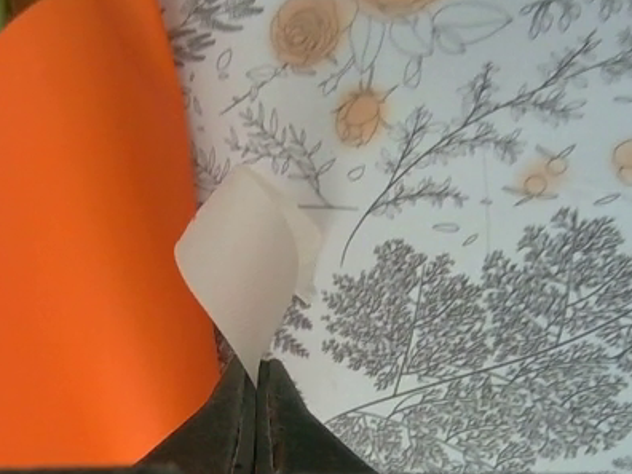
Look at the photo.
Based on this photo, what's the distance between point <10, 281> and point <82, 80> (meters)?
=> ~0.084 m
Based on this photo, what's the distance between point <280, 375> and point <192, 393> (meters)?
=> ~0.124 m
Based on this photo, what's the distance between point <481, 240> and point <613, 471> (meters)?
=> ~0.094 m
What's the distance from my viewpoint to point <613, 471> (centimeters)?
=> It's roughly 22.4 cm from the lens.
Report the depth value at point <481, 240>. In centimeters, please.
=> The depth is 23.1 cm.
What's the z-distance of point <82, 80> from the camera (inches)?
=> I'd say 8.6 in.
